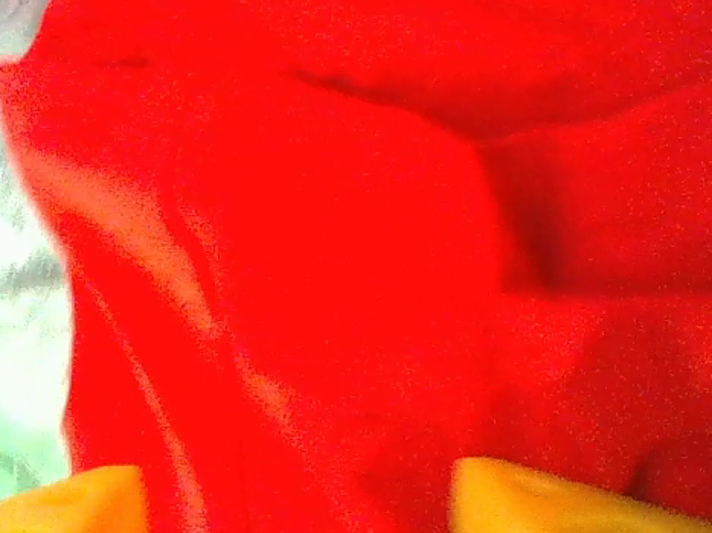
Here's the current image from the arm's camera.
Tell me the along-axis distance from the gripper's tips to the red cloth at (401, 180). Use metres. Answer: 0.024 m.
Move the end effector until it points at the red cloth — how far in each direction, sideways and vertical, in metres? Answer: Right 0.017 m, up 0.043 m.
